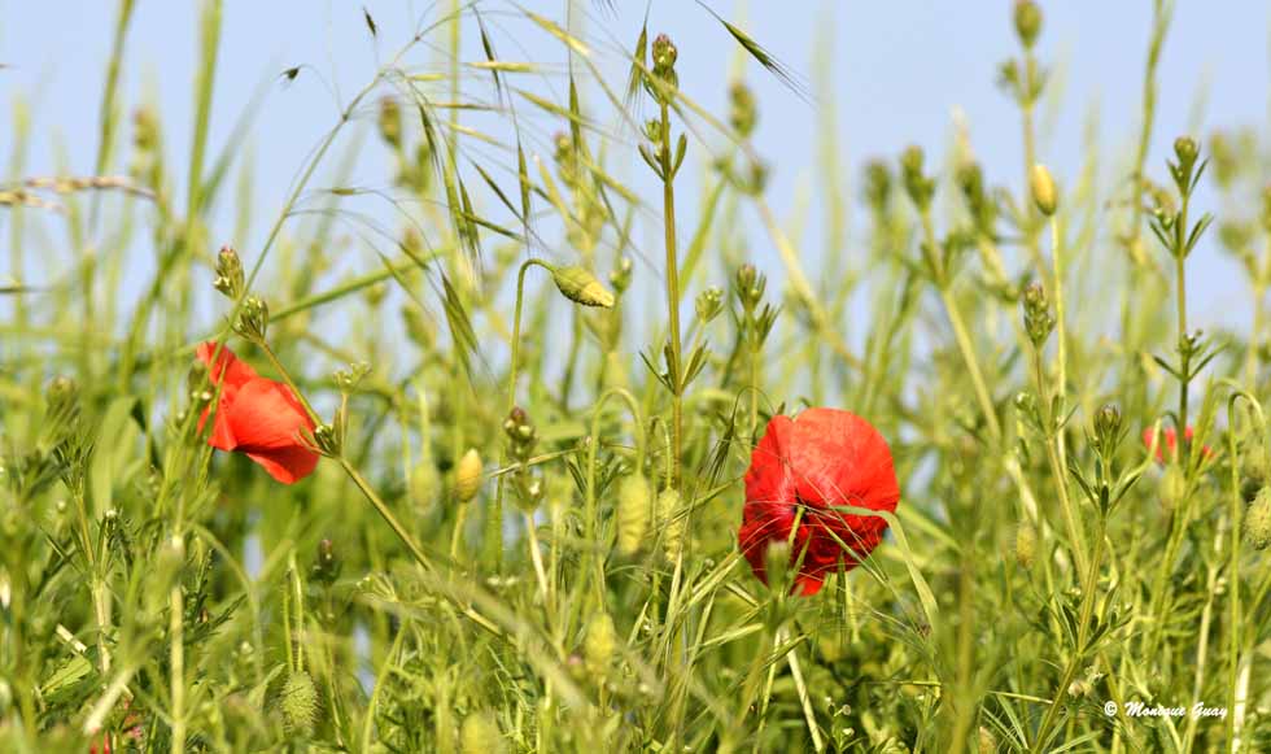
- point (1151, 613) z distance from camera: 80.1 centimeters
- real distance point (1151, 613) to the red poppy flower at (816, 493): 14.3 centimeters
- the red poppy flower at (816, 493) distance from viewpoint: 72.4 centimeters
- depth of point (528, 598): 63.9 centimeters
